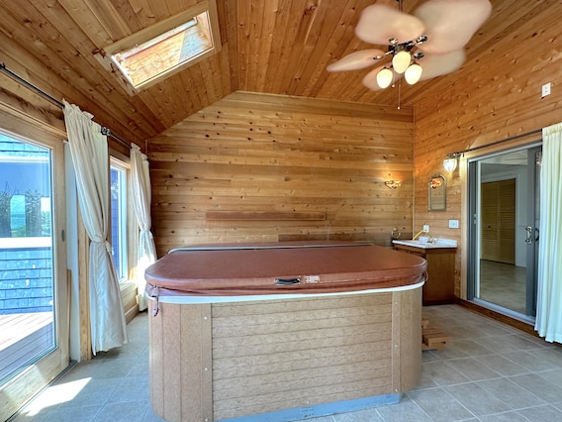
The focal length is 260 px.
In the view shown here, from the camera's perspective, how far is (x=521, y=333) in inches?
104

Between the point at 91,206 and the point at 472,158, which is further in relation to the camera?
the point at 472,158

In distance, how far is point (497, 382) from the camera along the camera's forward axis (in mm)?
1838

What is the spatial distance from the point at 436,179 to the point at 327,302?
3.43 metres

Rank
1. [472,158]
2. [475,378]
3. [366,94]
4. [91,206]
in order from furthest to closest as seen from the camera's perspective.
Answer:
[366,94], [472,158], [91,206], [475,378]

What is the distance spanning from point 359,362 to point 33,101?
278 centimetres

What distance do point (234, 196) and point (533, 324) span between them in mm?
3968

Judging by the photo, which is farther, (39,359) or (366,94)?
(366,94)

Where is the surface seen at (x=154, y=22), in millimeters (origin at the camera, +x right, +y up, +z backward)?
(-942, 1411, -2056)

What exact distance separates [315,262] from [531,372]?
2004mm

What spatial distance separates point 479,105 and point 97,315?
4.87m

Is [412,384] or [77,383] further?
[77,383]

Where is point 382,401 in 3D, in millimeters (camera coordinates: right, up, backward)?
(683, -1281, -1658)

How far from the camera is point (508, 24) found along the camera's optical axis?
254 centimetres

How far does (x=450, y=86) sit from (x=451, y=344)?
347 centimetres

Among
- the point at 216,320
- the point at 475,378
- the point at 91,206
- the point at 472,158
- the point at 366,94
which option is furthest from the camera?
the point at 366,94

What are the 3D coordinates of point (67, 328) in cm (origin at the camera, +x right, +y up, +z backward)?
(-181, -101, -225)

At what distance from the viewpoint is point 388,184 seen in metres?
4.50

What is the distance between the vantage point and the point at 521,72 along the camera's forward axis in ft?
9.16

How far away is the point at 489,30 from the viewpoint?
103 inches

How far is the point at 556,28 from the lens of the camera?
96.7 inches

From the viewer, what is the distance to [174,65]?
9.07ft

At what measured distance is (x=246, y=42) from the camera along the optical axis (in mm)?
2832
